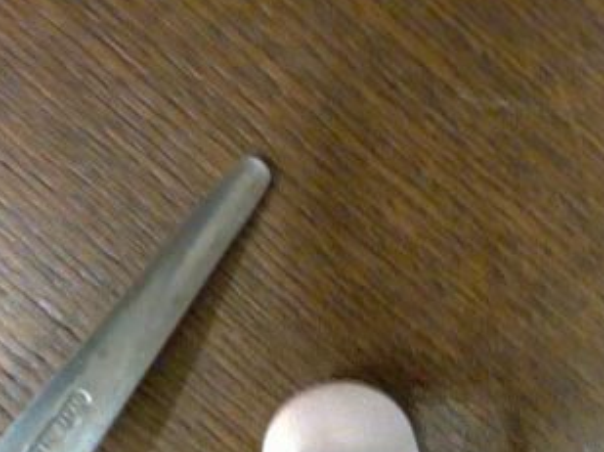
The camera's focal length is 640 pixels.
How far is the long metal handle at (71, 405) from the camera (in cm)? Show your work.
Physical size ≈ 1.0 cm
Edge pixels: (47, 387), (105, 431)
Size in pixels = √((105 - 47)² + (431 - 387)²) = 73 px
Depth = focal length · physical size / size in pixels = 640 · 1.0 / 73 = 8.8 cm
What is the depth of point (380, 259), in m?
0.092
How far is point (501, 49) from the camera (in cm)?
8.8
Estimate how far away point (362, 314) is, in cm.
9.3
